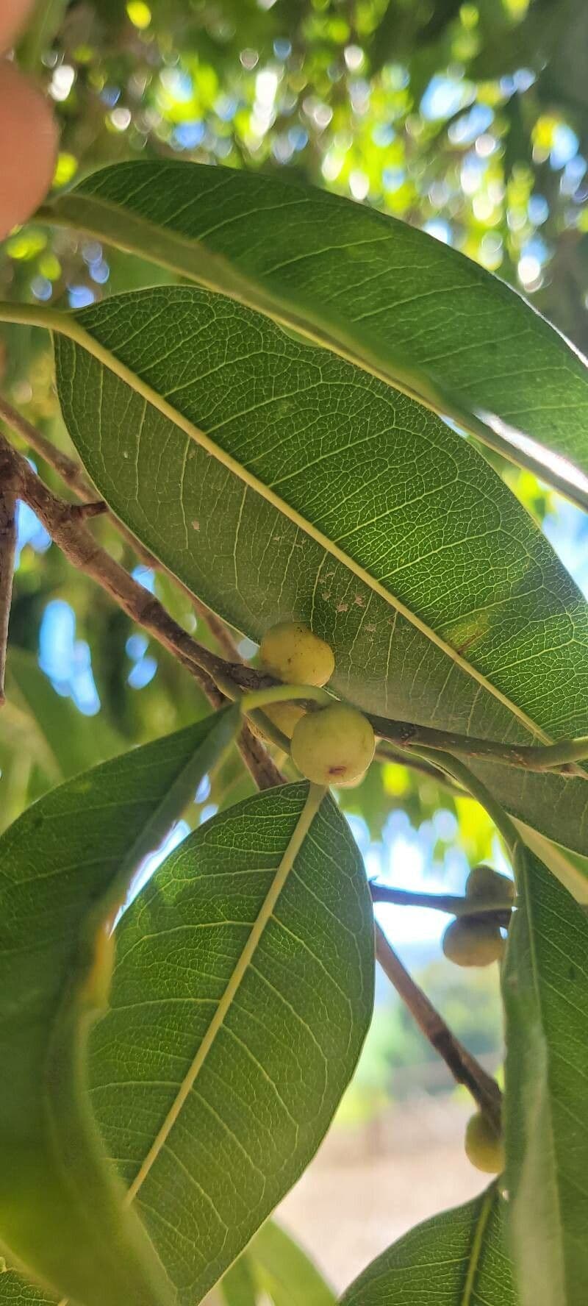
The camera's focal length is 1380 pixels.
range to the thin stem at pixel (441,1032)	22.8cm
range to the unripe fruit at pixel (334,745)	18.2cm
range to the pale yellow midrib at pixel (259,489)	20.3cm
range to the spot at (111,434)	20.7cm
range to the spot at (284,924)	20.1cm
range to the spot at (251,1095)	20.0cm
